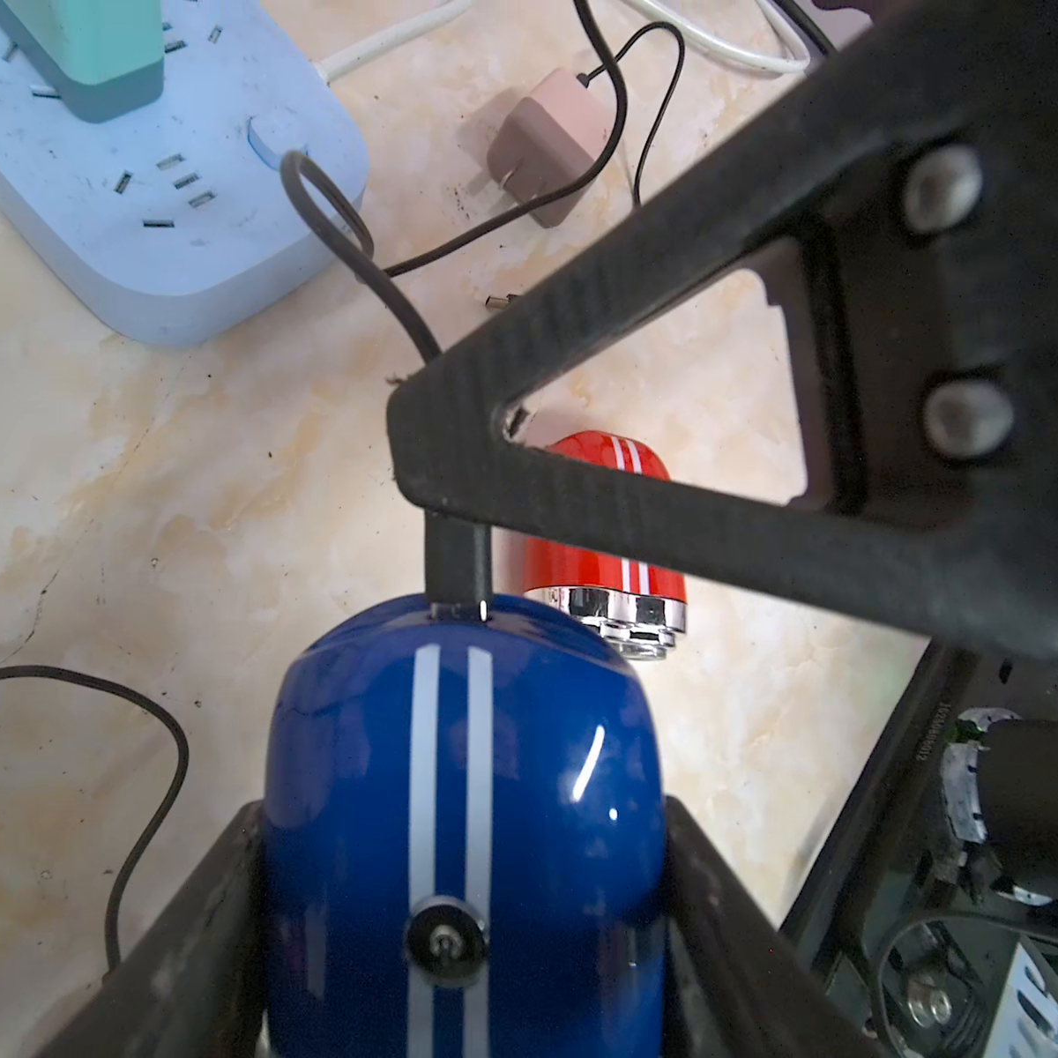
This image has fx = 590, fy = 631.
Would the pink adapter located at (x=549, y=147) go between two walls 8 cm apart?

yep

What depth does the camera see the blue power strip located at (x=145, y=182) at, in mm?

The depth is 160 mm.

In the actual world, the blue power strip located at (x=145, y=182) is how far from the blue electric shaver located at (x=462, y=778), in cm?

Best guess: 16.6 cm.

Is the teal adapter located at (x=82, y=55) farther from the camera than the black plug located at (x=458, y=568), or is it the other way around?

The teal adapter, by depth.

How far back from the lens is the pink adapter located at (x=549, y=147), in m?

Close to 0.230 m.

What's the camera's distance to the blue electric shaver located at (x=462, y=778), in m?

Estimated at 0.071 m.

